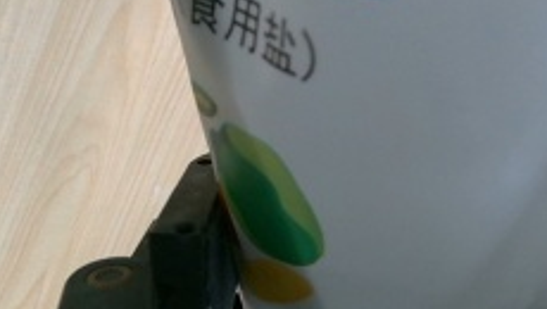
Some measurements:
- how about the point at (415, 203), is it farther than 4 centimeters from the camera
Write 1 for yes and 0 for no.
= 1
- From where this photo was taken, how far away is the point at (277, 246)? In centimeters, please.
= 7.7
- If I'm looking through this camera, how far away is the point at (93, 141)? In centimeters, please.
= 25.9
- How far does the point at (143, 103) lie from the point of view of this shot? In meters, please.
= 0.274
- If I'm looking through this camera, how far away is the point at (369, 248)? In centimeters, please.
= 6.8
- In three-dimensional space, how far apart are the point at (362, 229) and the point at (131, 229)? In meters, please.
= 0.287
